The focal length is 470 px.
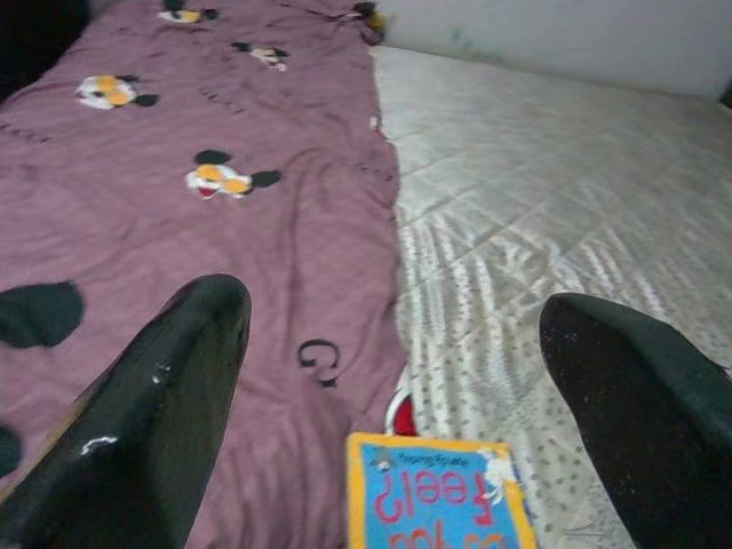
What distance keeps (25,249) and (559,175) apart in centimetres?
85.8

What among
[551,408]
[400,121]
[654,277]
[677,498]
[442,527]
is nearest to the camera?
[677,498]

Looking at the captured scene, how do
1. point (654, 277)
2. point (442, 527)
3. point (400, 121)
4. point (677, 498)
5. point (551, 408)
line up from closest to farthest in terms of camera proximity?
point (677, 498), point (442, 527), point (551, 408), point (654, 277), point (400, 121)

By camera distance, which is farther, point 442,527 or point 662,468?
point 442,527

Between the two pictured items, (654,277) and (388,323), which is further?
(654,277)

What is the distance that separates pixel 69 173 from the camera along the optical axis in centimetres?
62.7

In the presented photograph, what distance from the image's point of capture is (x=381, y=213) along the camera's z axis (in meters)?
0.674

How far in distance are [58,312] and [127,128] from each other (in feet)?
1.263

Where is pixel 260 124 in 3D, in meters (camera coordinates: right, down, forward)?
(-0.187, -0.256, 0.792)

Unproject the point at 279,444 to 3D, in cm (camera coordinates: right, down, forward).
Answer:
(-6.9, 13.2, 35.6)

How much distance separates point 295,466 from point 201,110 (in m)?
0.660

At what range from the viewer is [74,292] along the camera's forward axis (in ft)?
1.582

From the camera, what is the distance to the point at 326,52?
3.509 feet

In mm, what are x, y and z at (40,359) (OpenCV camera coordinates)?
(-298, 78, 418)

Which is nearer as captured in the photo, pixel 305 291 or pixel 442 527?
pixel 442 527

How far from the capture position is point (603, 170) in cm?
94.2

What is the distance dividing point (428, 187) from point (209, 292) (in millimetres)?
719

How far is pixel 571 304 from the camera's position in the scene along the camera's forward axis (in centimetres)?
9.0

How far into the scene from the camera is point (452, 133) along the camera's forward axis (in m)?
0.943

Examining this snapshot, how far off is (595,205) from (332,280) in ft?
1.809

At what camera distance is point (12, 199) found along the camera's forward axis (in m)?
0.571

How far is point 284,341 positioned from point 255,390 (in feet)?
0.266

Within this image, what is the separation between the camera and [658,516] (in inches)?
2.59
